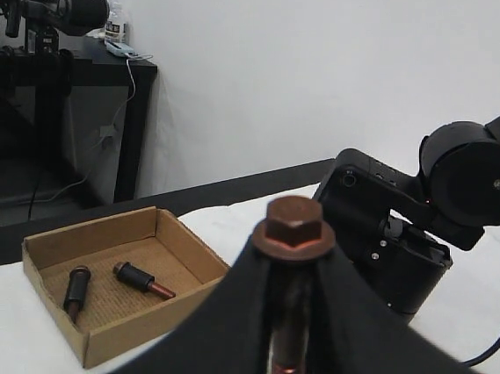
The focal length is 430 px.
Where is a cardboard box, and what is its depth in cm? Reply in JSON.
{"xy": [53, 307], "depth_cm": 39.1}
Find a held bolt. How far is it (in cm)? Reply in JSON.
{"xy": [293, 227], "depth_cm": 9.7}
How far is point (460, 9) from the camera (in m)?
0.671
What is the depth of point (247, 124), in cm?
106.3
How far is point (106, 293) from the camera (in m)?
0.452
